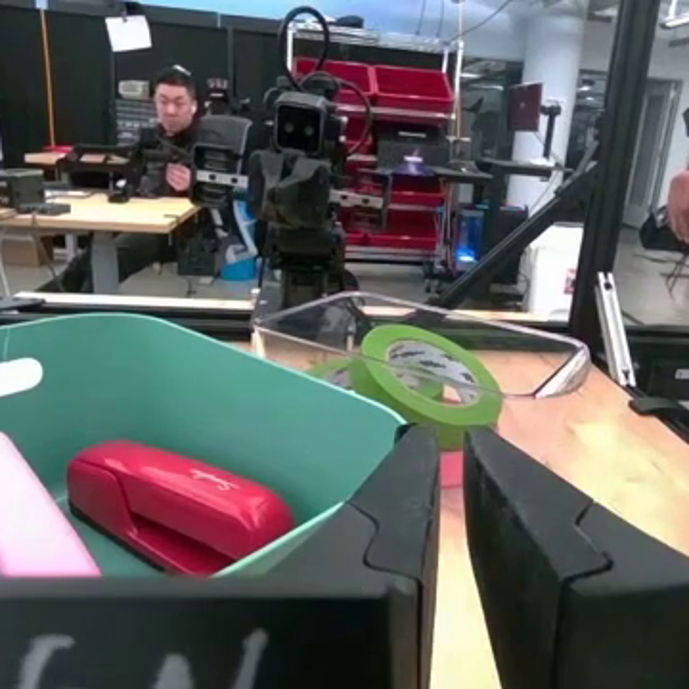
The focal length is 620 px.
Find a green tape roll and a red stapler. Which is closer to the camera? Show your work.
Green tape roll: at (406, 345), depth ≈ 51.6 cm
Red stapler: at (186, 513), depth ≈ 33.0 cm
Comparison: 33.0 < 51.6
Closer: red stapler
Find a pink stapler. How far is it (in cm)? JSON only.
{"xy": [33, 544], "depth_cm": 26.3}
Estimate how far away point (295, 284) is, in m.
0.742
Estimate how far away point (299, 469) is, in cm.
34.8
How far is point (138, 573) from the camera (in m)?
0.347
